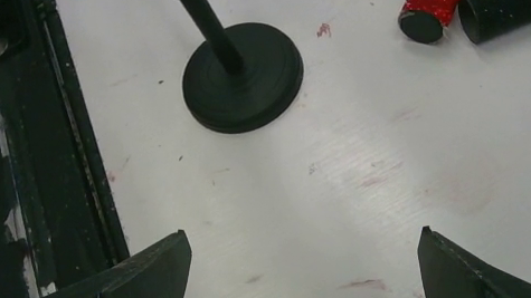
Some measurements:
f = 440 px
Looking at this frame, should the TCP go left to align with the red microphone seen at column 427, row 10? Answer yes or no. no
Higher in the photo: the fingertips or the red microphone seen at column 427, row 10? the red microphone seen at column 427, row 10
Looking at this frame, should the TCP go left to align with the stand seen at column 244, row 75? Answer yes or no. yes
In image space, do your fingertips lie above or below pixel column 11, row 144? below
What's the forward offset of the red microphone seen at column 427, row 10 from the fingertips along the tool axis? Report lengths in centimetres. 23.6
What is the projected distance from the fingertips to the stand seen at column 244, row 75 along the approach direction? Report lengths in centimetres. 23.3
